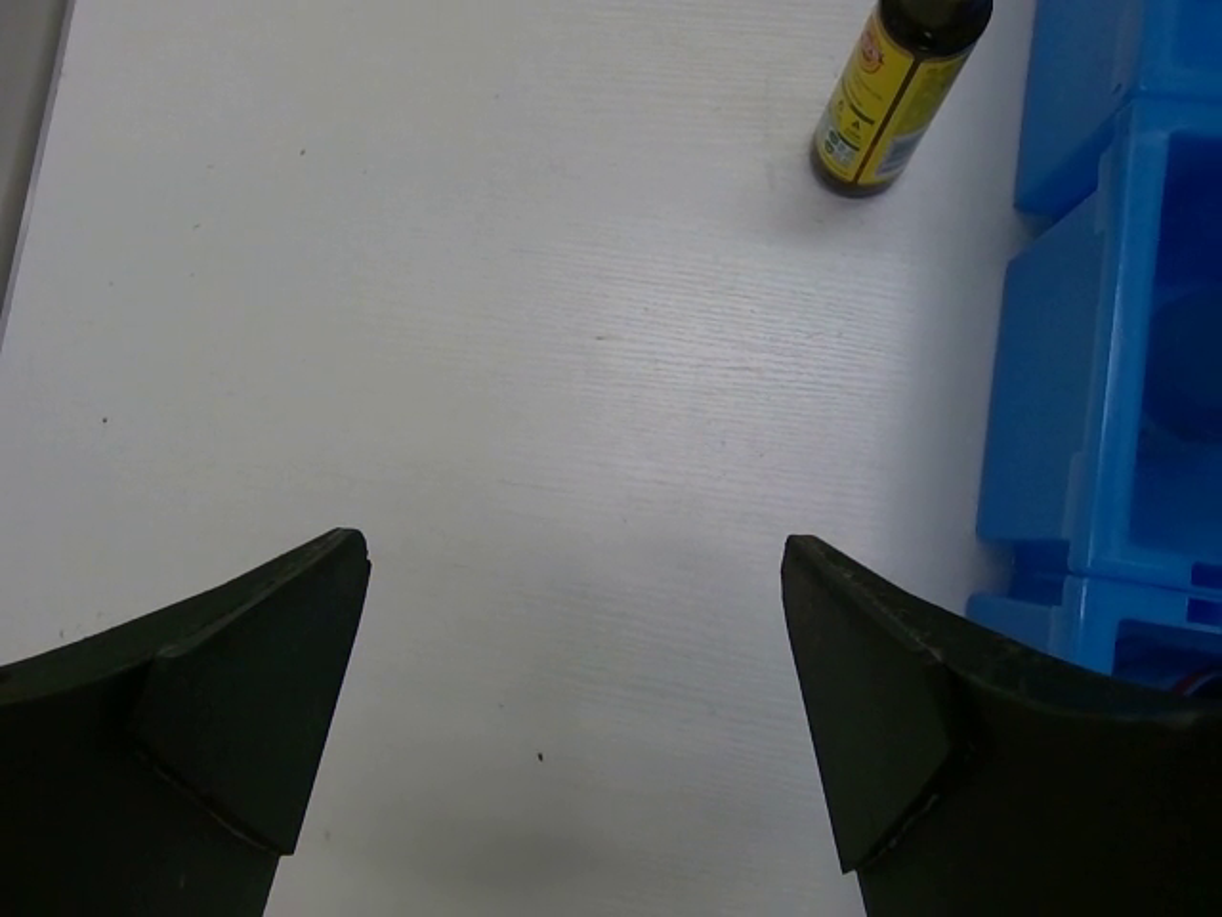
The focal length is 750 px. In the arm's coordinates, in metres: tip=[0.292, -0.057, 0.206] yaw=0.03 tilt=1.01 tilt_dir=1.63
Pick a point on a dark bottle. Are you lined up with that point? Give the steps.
Dark bottle: at (909, 56)
Spot straight below the gripper: (605, 555)
Offset right in the picture ≈ 0.108 m
Offset up in the picture ≈ 0.171 m
Picture right, in the arm's axes = (cos(yaw), sin(yaw)) = (cos(0.03), sin(0.03)) = (1.000, 0.030)
Picture up, in the arm's axes = (-sin(yaw), cos(yaw)) = (-0.030, 1.000)
Move = offset right × picture right + offset up × picture up = 0.108 × (1.000, 0.030) + 0.171 × (-0.030, 1.000) = (0.103, 0.174) m
Target = tip + move = (0.292, -0.057) + (0.103, 0.174) = (0.395, 0.117) m
Length of the move = √(0.103² + 0.174²) = 0.202 m
Lined up (within 0.02 m)? 0.202 ≥ 0.02, so no
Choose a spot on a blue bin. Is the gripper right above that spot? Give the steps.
Blue bin: at (1100, 486)
Spot straight below the gripper: (605, 555)
Offset right in the picture ≈ 0.156 m
Offset up in the picture ≈ 0.020 m
Picture right, in the arm's axes = (cos(yaw), sin(yaw)) = (cos(0.03), sin(0.03)) = (1.000, 0.030)
Picture up, in the arm's axes = (-sin(yaw), cos(yaw)) = (-0.030, 1.000)
Move = offset right × picture right + offset up × picture up = 0.156 × (1.000, 0.030) + 0.020 × (-0.030, 1.000) = (0.155, 0.025) m
Target = tip + move = (0.292, -0.057) + (0.155, 0.025) = (0.447, -0.032) m
Length of the move = √(0.155² + 0.025²) = 0.157 m
Lined up (within 0.02 m)? 0.157 ≥ 0.02, so no
